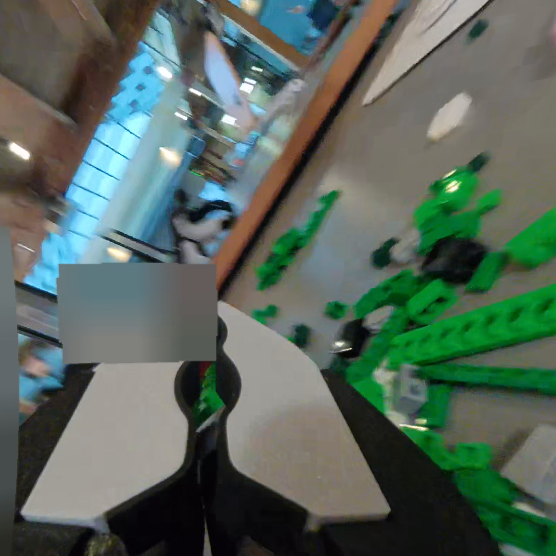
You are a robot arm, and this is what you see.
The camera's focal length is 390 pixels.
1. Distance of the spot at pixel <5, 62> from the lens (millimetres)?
4022 millimetres.
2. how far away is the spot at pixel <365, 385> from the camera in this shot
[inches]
6.5 inches.
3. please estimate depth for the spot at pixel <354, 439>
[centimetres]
7.7 centimetres.
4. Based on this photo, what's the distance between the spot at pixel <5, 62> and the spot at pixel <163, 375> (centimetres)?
538.1 centimetres.
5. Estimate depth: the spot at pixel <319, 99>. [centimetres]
68.1 centimetres.
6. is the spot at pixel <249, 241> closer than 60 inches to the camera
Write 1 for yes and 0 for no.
1
